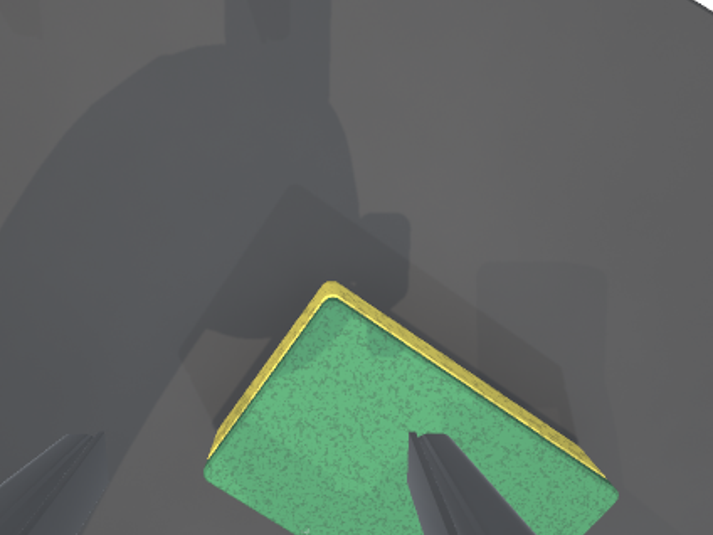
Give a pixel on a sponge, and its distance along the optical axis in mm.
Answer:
(353,443), 162 mm

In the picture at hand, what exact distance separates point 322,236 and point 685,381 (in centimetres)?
13.3

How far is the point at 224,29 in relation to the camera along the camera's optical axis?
0.159 meters

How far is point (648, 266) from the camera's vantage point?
7.27 inches

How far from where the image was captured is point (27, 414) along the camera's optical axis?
181mm

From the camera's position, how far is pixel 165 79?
16.1 centimetres

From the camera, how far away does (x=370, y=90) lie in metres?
0.166

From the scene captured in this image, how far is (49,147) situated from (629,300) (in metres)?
0.194

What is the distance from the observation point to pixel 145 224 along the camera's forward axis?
170 mm

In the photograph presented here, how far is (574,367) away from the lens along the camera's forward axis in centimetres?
19.1

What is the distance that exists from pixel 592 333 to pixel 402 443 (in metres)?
0.076

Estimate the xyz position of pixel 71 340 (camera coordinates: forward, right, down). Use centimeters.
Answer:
(17.7, -9.9, 2.5)

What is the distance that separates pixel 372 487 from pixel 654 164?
0.132m

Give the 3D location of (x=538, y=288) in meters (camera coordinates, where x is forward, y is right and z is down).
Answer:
(0.184, 0.059, 0.007)

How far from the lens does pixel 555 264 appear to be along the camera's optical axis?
18.2 cm
